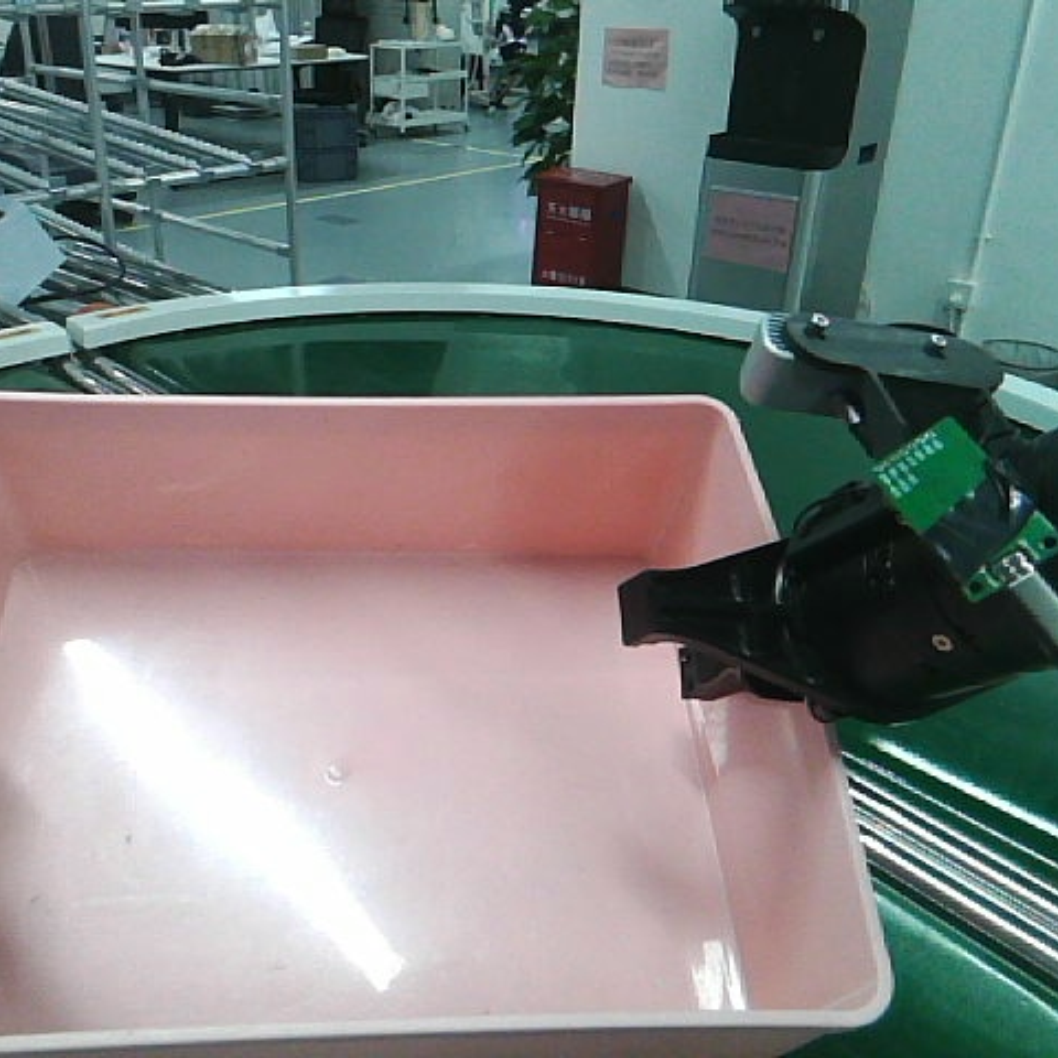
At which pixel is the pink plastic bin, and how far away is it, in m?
(305, 719), 0.457 m
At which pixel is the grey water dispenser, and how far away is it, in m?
(785, 212), 3.275 m
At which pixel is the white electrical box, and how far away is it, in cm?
(1, 245), 196.7 cm
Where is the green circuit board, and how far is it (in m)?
(937, 483), 0.280 m
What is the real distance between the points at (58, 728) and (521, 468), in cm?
22.4
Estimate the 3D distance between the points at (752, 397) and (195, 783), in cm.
26.1
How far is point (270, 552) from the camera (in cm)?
50.5
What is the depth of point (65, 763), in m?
0.443
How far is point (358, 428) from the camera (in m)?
0.446
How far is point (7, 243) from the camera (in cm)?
196.3
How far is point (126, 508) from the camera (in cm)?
47.9
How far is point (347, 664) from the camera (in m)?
0.475
